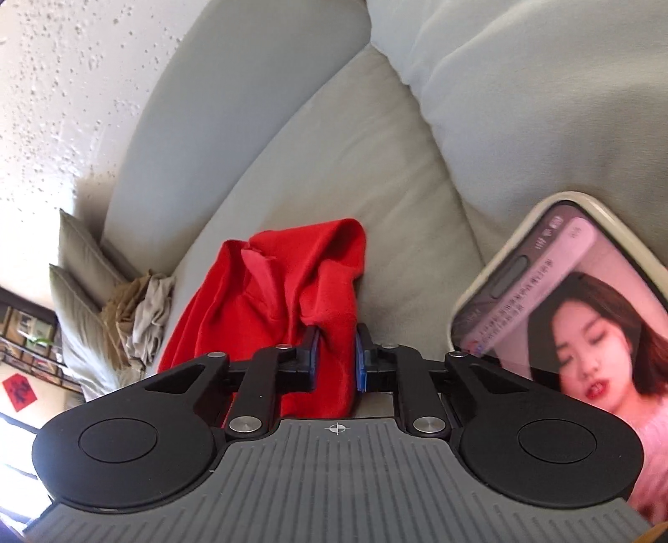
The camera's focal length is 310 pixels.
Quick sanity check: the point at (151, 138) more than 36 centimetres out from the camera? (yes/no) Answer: yes
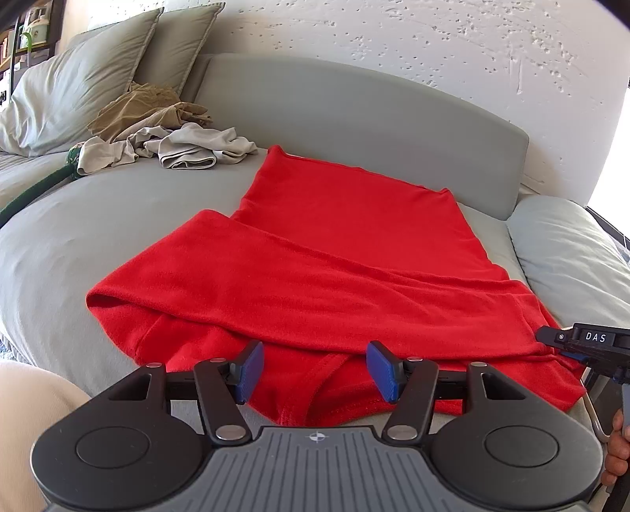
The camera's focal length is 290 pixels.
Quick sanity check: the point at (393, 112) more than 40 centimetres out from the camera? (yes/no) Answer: yes
